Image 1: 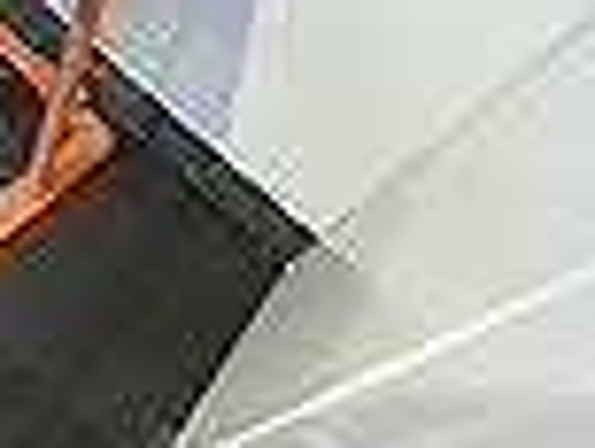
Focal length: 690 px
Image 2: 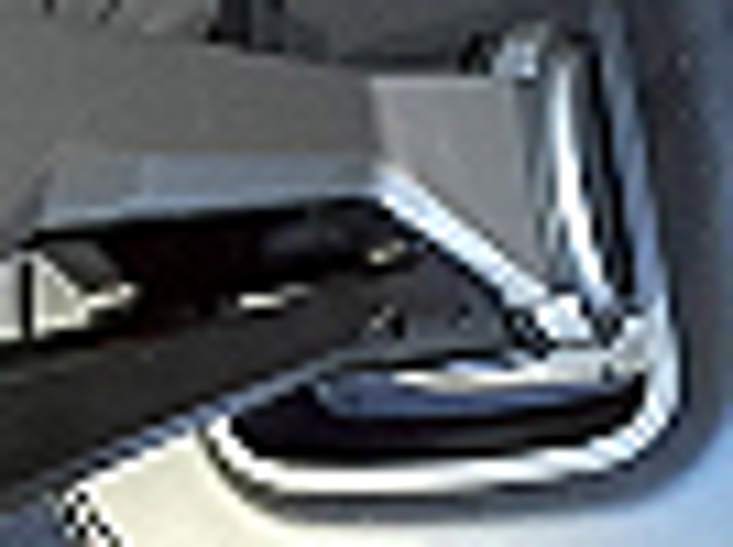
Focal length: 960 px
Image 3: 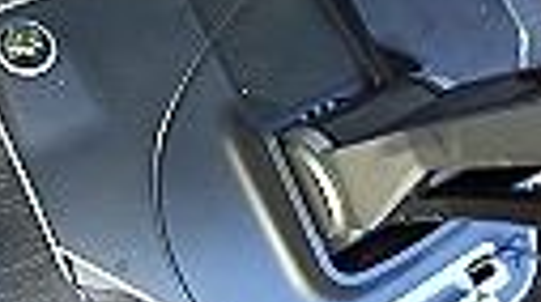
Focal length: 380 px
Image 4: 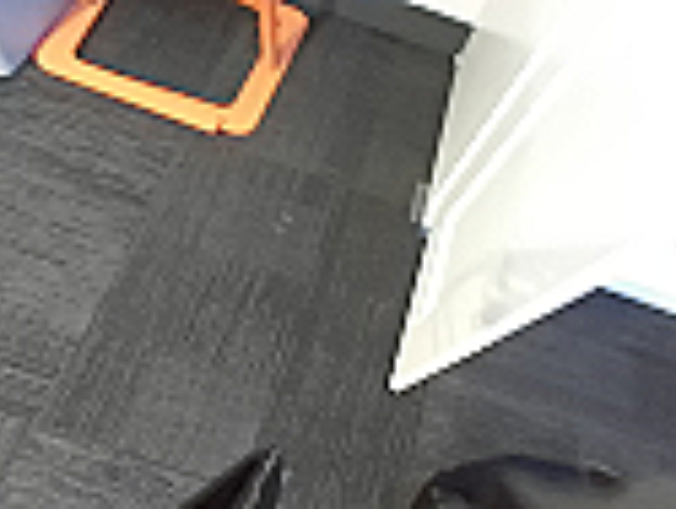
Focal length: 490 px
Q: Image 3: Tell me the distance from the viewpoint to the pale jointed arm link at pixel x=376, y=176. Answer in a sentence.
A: Its depth is about 11.3 inches.
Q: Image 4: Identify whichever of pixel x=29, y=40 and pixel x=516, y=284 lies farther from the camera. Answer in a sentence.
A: I think pixel x=29, y=40.
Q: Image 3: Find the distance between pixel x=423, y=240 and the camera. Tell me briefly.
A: 16.3 inches, roughly.
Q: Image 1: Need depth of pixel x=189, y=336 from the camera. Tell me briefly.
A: 45.9 inches, roughly.
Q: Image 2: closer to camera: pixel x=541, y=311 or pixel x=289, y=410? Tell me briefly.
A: Pixel x=541, y=311, I think.
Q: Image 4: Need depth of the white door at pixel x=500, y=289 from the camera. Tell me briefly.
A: Roughly 22.9 inches from the viewpoint.
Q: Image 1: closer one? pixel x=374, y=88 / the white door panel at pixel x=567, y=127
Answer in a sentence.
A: It looks like the white door panel at pixel x=567, y=127 is nearer.
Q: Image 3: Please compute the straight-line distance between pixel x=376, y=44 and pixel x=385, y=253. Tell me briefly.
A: ~10.0 inches
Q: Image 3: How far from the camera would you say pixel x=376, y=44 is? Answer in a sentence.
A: It's roughly 19.3 inches from the lens.
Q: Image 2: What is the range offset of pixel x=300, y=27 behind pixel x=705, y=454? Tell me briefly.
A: Close to 4.5 inches.
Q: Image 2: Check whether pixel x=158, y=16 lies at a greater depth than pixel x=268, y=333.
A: yes
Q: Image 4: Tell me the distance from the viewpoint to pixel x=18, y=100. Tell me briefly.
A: About 39.1 inches from the camera.
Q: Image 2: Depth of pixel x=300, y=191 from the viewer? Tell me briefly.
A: Close to 9.0 inches.
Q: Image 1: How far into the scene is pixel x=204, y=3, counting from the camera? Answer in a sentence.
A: It's roughly 45.0 inches from the lens.
